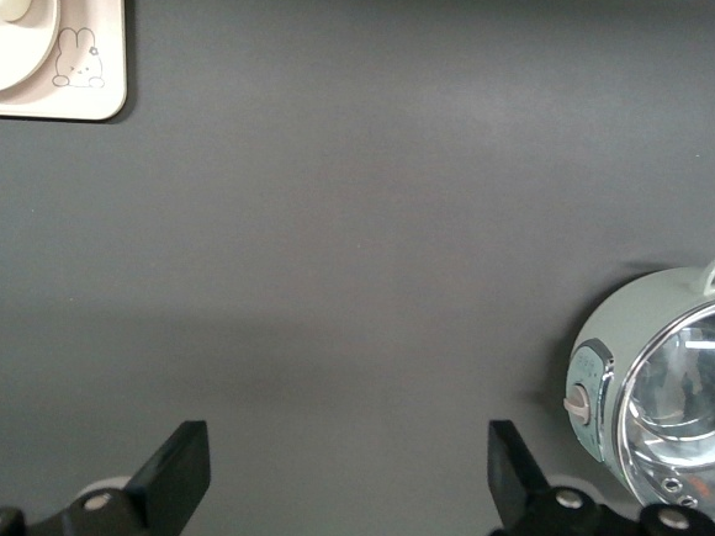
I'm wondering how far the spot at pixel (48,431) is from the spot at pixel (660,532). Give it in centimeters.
Approximately 70.7 cm
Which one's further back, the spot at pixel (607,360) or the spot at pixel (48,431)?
The spot at pixel (48,431)
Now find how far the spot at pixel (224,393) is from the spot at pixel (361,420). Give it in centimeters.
Approximately 17.0 cm
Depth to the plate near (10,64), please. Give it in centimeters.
Approximately 53.7 cm
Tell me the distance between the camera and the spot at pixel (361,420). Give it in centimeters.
Approximately 57.9 cm
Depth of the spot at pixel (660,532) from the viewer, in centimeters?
Approximately 9.1 cm
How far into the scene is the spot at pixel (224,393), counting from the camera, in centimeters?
Approximately 58.7 cm
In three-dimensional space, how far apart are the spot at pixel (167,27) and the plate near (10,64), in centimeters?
Approximately 18.3 cm
